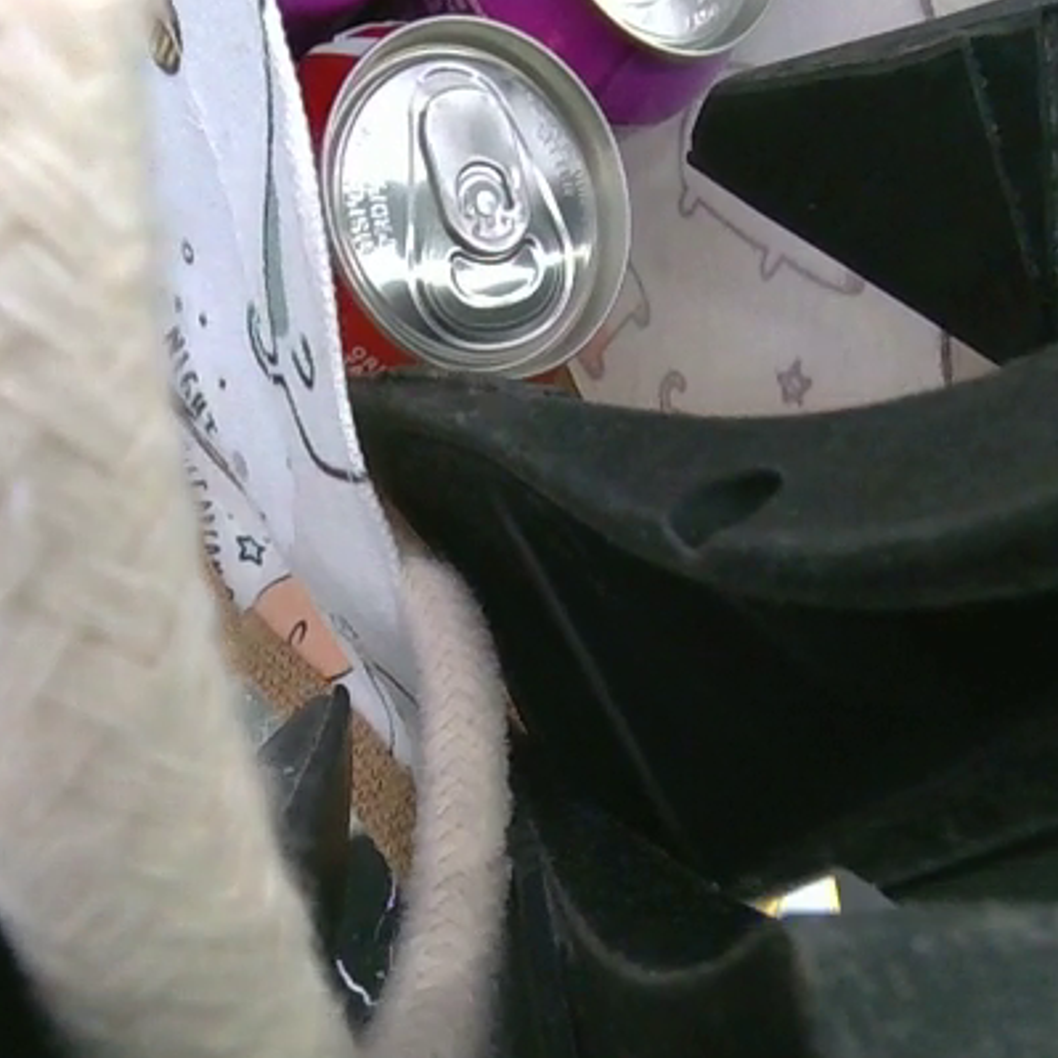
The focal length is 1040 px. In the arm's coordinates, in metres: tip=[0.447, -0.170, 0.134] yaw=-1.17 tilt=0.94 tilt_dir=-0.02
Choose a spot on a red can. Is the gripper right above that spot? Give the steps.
Red can: at (470, 157)
Spot straight below the gripper: (405, 727)
Error right in the picture ≈ 0.011 m
Error up in the picture ≈ 0.083 m
Picture right, in the arm's axes = (cos(yaw), sin(yaw)) = (cos(-1.17), sin(-1.17)) = (0.390, -0.921)
Picture up, in the arm's axes = (-sin(yaw), cos(yaw)) = (0.921, 0.390)
Move = error right * picture right + error up * picture up = 0.011 * (0.390, -0.921) + 0.083 * (0.921, 0.390) = (0.081, 0.022) m
New position = tip + move = (0.447, -0.170) + (0.081, 0.022) = (0.528, -0.148) m
Length of the move = sqrt(0.081^2 + 0.022^2) = 0.084 m
Lined up (within 0.02 m)? 0.084 >= 0.02, so no
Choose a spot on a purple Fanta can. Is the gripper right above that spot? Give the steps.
Purple Fanta can: at (645, 25)
Spot straight below the gripper: (405, 727)
Error right in the picture ≈ 0.045 m
Error up in the picture ≈ 0.110 m
Picture right, in the arm's axes = (cos(yaw), sin(yaw)) = (cos(-1.17), sin(-1.17)) = (0.390, -0.921)
Picture up, in the arm's axes = (-sin(yaw), cos(yaw)) = (0.921, 0.390)
Move = error right * picture right + error up * picture up = 0.045 * (0.390, -0.921) + 0.110 * (0.921, 0.390) = (0.119, 0.001) m
New position = tip + move = (0.447, -0.170) + (0.119, 0.001) = (0.566, -0.169) m
Length of the move = sqrt(0.119^2 + 0.001^2) = 0.119 m
Lined up (within 0.02 m)? 0.119 >= 0.02, so no
